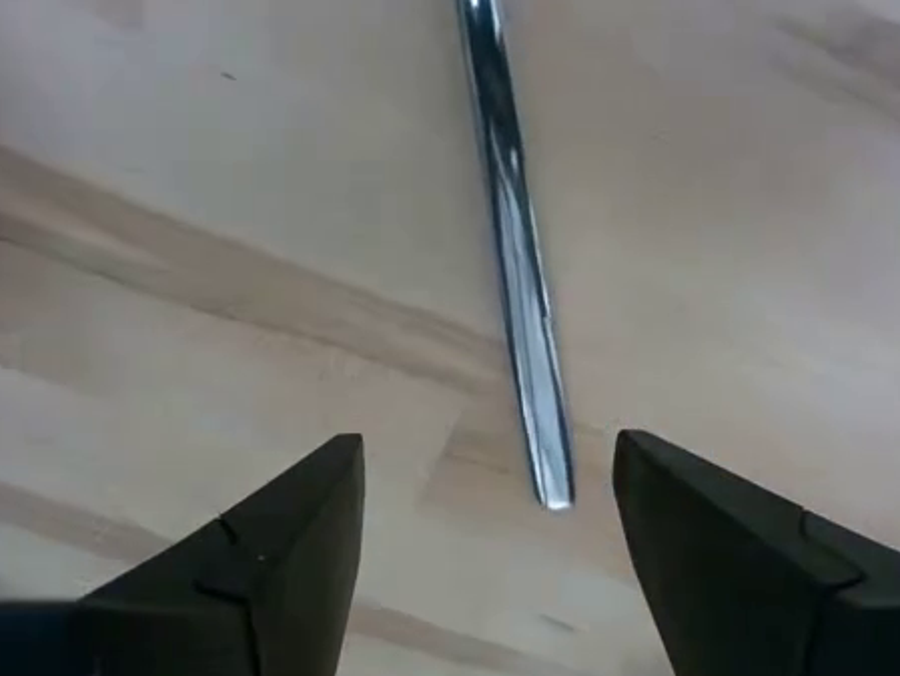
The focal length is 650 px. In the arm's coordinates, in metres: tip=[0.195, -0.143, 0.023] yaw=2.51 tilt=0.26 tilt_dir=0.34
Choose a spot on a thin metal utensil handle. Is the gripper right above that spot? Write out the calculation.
Thin metal utensil handle: pixel (518, 281)
Where the gripper would land: (515, 361)
Offset right in the image ≈ -0.001 m
Offset up in the image ≈ 0.018 m
Image right, in the arm's axes = (cos(yaw), sin(yaw)) = (cos(2.51), sin(2.51)) = (-0.807, 0.590)
Image up, in the arm's axes = (-sin(yaw), cos(yaw)) = (-0.590, -0.807)
Move = offset right * image right + offset up * image up = -0.001 * (-0.807, 0.590) + 0.018 * (-0.590, -0.807) = (-0.010, -0.015) m
Target = tip + move = (0.195, -0.143) + (-0.010, -0.015) = (0.185, -0.158) m
Distance to move = sqrt((-0.010)^2 + (-0.015)^2) = 0.018 m
Lined up (within 0.02 m)? 0.018 < 0.02, so yes
